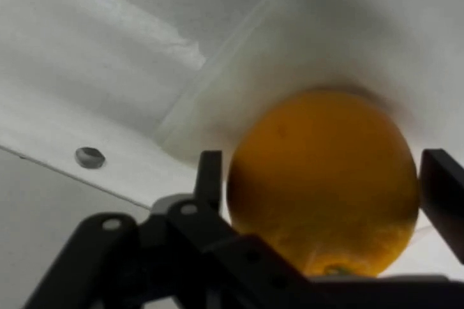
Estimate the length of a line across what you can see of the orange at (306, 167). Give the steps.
Real size ≈ 6.1 cm
Edges: (249, 130), (411, 236)
Apparent size = √((411 − 249)² + (236 − 130)²) = 194 px
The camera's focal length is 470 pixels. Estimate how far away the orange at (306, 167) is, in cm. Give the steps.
Distance from the camera = focal length × real size / apparent size = 470 × 6.1 / 194 = 14.8 cm
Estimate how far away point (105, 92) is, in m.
0.177
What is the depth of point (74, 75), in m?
0.173
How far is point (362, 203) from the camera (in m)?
0.140
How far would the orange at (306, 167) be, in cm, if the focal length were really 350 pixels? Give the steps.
Distance from the camera = focal length × real size / apparent size = 350 × 6.1 / 194 = 11.0 cm
